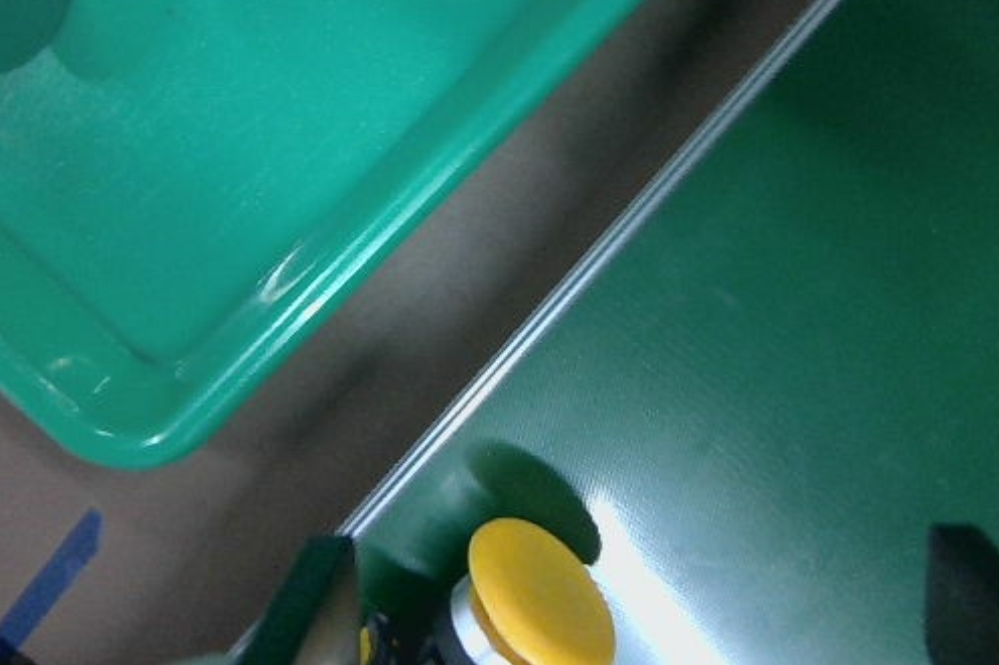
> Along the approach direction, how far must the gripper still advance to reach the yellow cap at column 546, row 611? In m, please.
~0.038 meters.
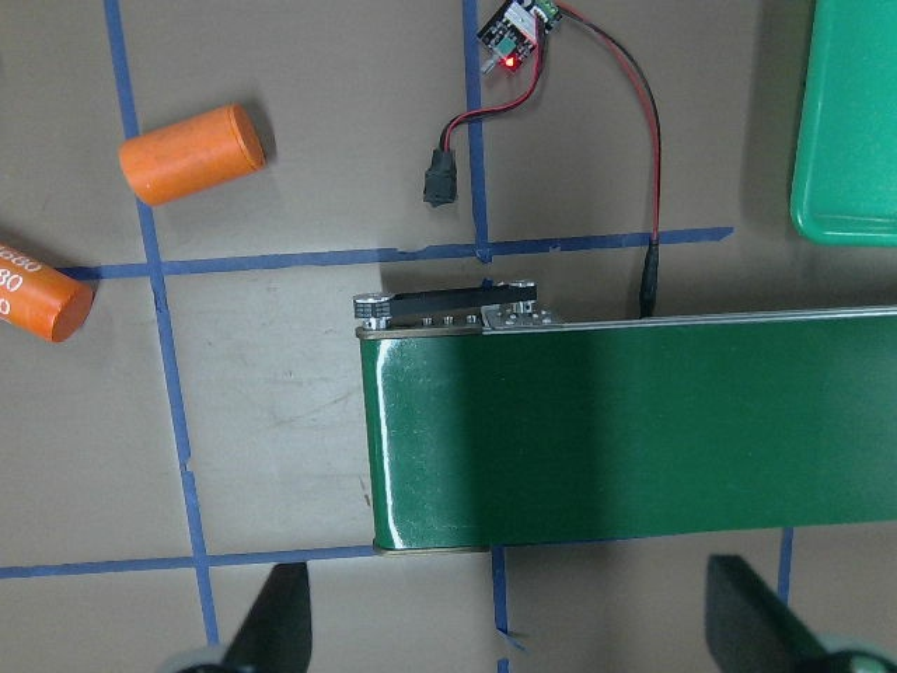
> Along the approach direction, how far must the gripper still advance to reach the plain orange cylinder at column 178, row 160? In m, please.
~0.274 meters.
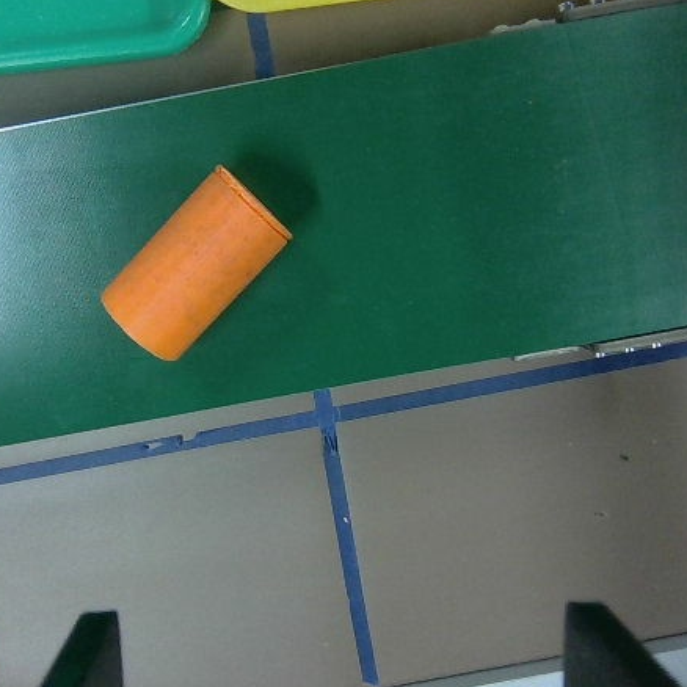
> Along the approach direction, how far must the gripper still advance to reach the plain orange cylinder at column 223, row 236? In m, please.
~0.172 meters.
